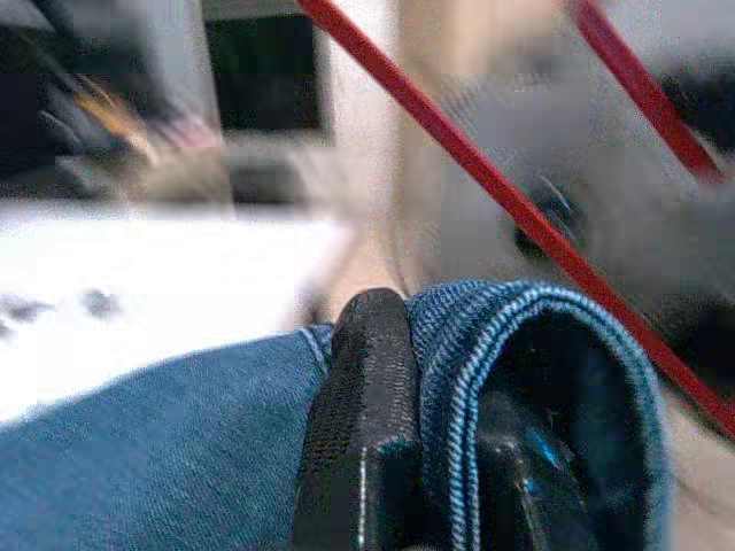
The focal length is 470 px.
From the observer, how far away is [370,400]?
0.060m

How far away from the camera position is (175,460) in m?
0.095

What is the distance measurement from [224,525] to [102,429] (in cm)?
4.1

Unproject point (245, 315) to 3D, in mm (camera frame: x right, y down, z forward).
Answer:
(-140, 36, 516)

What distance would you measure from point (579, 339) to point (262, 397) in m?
0.066

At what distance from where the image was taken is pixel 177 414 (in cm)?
10.3

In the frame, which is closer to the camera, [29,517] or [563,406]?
[563,406]

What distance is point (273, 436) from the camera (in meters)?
0.096

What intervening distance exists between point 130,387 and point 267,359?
0.120ft

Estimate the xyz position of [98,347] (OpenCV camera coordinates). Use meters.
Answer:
(-0.276, 0.065, 0.465)

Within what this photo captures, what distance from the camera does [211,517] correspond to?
89 mm

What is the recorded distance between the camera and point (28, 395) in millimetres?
383

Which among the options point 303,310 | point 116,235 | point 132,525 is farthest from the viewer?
point 116,235

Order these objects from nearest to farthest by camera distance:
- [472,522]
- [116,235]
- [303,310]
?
1. [472,522]
2. [303,310]
3. [116,235]

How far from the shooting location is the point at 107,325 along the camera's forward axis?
0.505 m

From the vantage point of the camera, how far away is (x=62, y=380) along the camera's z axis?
0.412m

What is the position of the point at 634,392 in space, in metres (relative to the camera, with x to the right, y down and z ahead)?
(0.037, 0.015, 0.065)

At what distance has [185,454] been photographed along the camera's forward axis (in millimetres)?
96

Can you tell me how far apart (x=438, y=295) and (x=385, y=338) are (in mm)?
13

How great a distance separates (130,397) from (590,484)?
10.0 centimetres

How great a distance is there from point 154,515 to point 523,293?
0.081 meters

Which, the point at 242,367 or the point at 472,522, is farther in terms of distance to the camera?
the point at 242,367

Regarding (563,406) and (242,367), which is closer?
(563,406)
